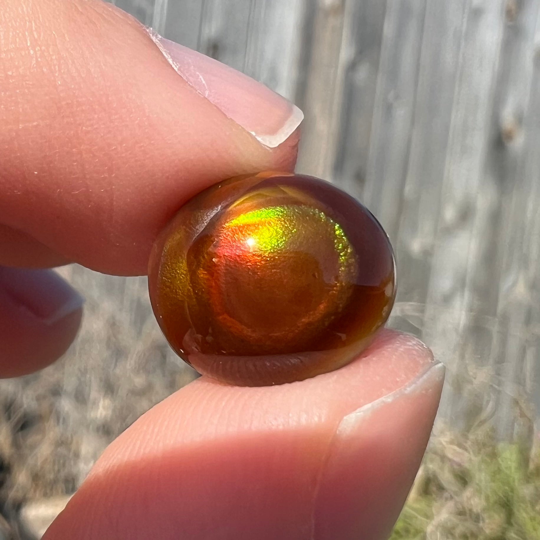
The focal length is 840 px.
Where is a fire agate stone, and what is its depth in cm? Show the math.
Position in the image: (271, 278)
Edge pixels: (151, 294), (392, 266)
Size in the image = sqrt((392 - 151)**2 + (294 - 266)**2) = 243 px
Actual size ~ 1.5 cm
Distance from the camera = focal length * actual size / size in the image = 840 * 1.5 / 243 = 5.2 cm
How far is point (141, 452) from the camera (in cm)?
5.8
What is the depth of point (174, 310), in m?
0.05
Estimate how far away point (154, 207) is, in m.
0.07
